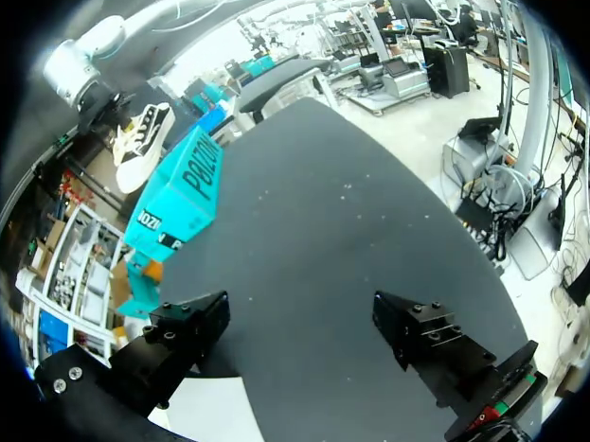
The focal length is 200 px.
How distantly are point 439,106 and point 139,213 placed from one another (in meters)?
2.269

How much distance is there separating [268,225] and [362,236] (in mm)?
176

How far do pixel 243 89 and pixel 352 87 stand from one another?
1.299m

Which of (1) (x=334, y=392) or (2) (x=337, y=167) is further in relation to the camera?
(2) (x=337, y=167)

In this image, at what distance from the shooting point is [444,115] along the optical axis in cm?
118.6

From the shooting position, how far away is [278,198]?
39.8 cm

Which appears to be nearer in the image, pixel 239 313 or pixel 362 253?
pixel 362 253

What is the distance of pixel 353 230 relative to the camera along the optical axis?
278 millimetres

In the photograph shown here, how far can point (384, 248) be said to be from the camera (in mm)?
241

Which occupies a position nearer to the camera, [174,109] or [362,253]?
[362,253]

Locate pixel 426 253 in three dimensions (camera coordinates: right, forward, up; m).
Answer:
(0.162, 0.207, -0.039)

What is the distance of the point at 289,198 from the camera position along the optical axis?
383mm

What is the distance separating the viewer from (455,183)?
2.627 ft

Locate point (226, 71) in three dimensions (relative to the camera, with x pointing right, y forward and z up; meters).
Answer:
(-1.843, 4.014, 3.999)

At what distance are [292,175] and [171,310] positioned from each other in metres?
0.378

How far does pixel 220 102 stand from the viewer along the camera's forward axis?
1410mm

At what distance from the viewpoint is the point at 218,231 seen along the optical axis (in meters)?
0.448
